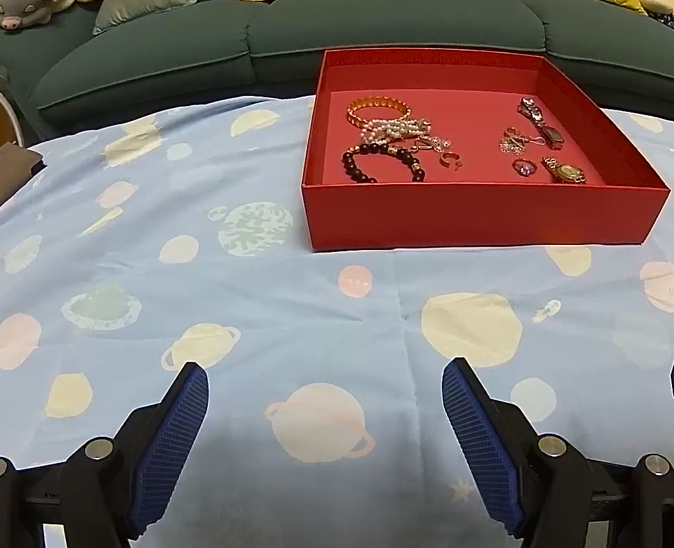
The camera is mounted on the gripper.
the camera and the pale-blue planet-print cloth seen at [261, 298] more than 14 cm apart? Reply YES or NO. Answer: YES
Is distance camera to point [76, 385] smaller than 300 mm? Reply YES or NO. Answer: YES
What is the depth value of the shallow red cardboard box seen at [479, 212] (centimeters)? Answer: 21.2 cm
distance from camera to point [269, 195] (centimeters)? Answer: 28.3 cm
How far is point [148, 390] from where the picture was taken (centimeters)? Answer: 18.7 cm
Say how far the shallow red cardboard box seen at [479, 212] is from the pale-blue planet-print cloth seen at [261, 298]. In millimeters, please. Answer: 133 mm
